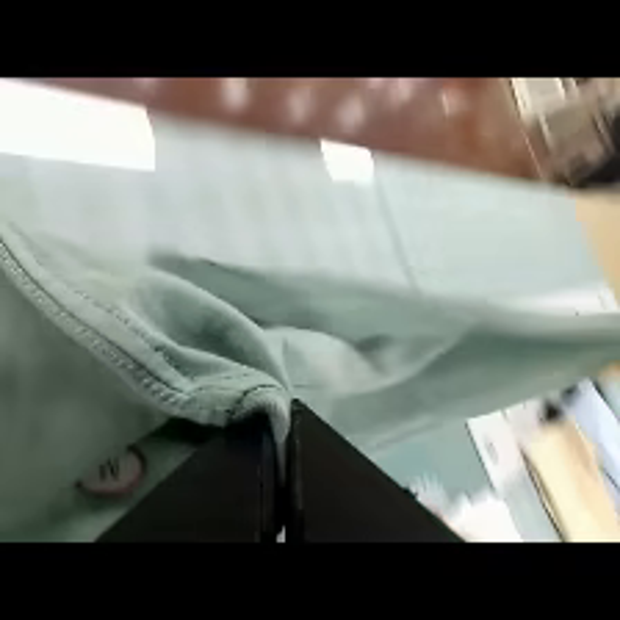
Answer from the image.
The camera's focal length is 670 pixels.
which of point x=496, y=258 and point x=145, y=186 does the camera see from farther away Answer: Point x=496, y=258
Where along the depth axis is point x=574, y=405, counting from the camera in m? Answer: Approx. 1.30 m
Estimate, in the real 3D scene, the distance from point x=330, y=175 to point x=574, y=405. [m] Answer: Approx. 0.71 m
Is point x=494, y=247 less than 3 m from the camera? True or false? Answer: True
